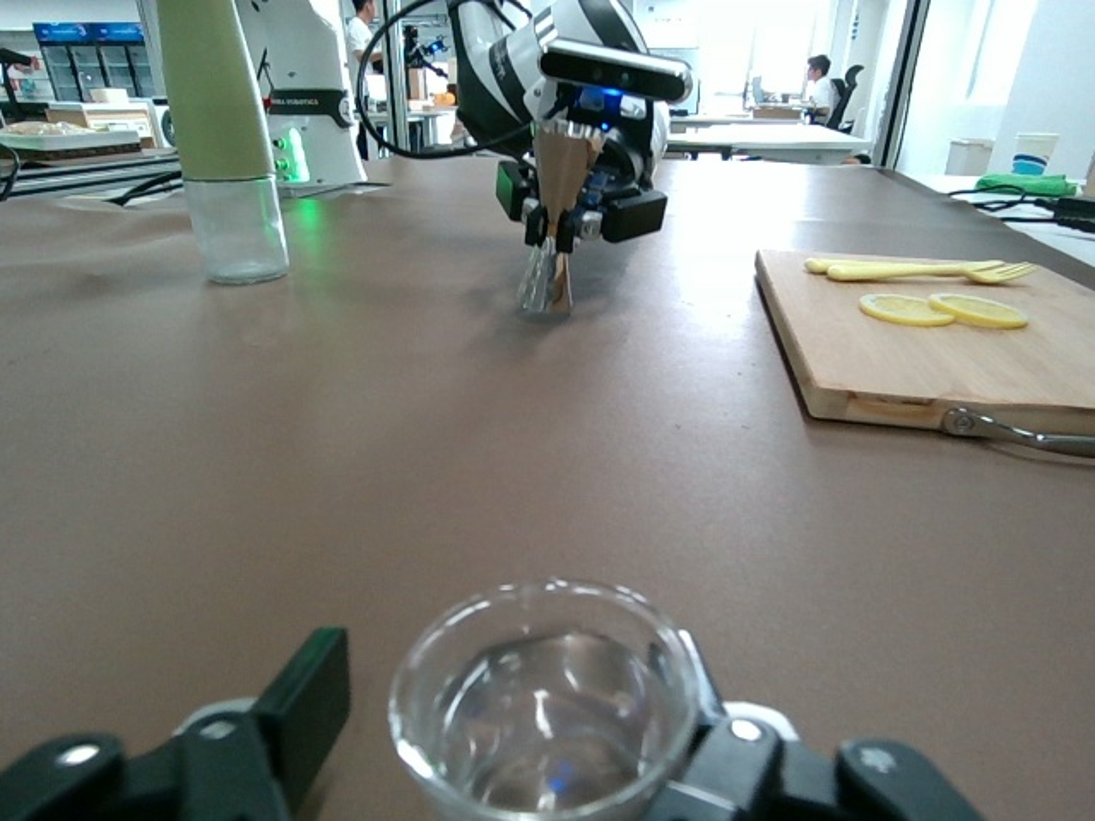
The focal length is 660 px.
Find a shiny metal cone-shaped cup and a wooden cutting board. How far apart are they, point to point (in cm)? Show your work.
Shiny metal cone-shaped cup: at (568, 146), depth ≈ 41.1 cm
Wooden cutting board: at (864, 368), depth ≈ 33.9 cm
Offset across the image ≈ 20.8 cm
Depth offset = 41.1 - 33.9 = 7.2 cm
Total distance = √(offset across the image² + depth offset²) = √(20.8² + 7.2²) = 22.0 cm
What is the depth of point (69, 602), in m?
0.204
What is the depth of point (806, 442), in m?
0.303
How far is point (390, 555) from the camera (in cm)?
22.7
